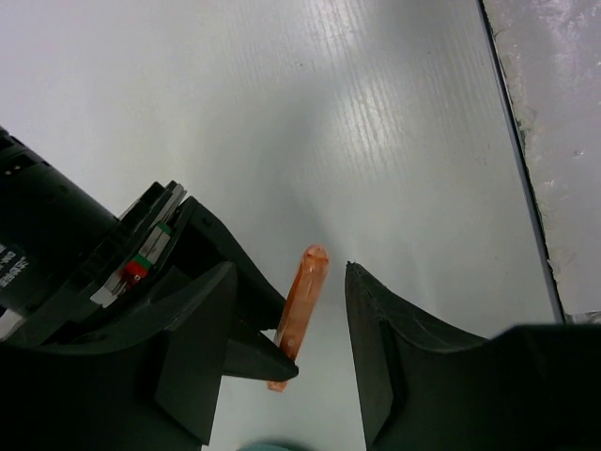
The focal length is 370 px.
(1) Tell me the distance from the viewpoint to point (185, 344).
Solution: Close to 8.9 cm.
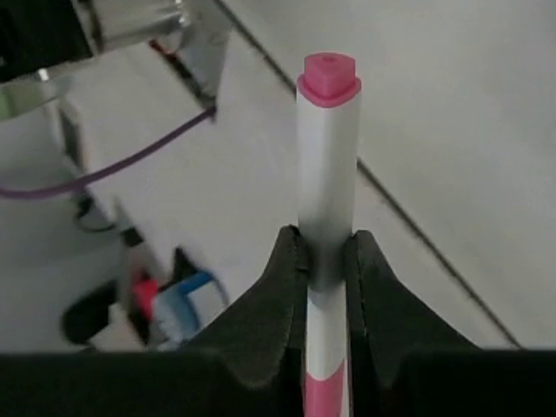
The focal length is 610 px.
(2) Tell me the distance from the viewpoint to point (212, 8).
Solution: Close to 50.8 cm.
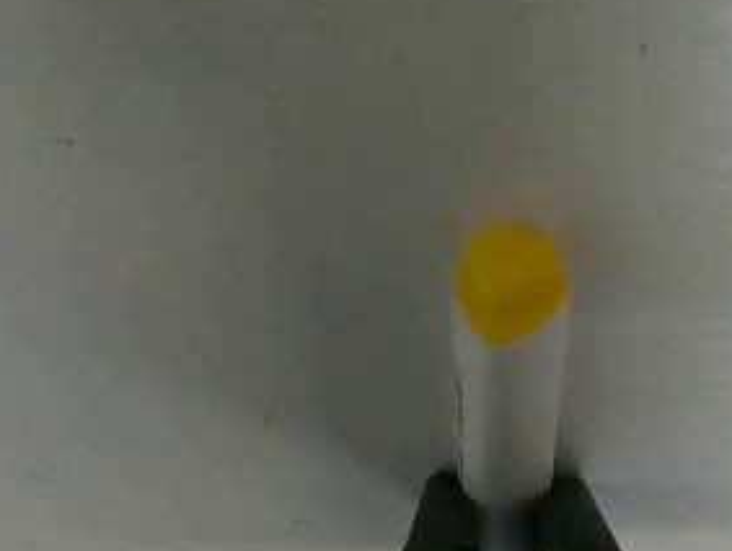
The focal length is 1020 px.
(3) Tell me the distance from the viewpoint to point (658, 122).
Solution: Close to 9.7 cm.
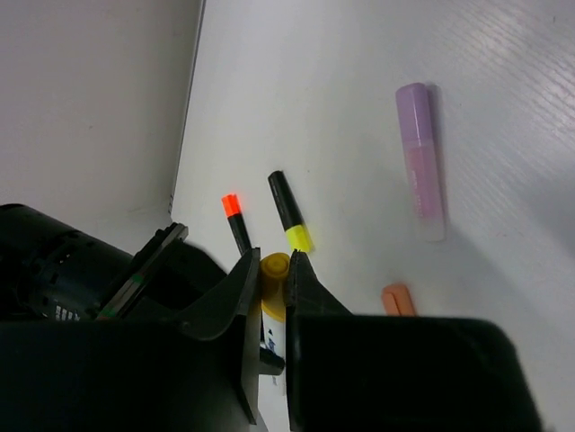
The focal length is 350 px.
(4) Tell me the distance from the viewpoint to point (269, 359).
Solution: Close to 16.5 cm.
